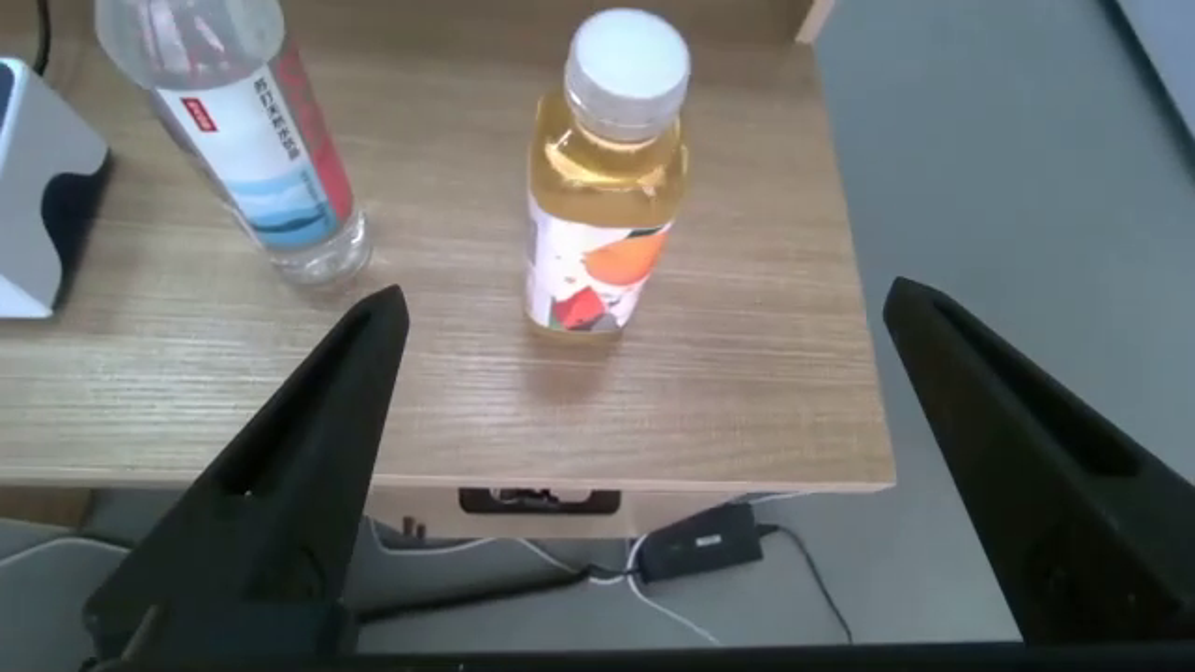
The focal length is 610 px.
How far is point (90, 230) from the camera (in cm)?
33.2
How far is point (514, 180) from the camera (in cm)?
38.9
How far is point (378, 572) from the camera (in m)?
0.917
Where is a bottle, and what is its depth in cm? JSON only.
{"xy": [206, 53], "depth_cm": 19.8}
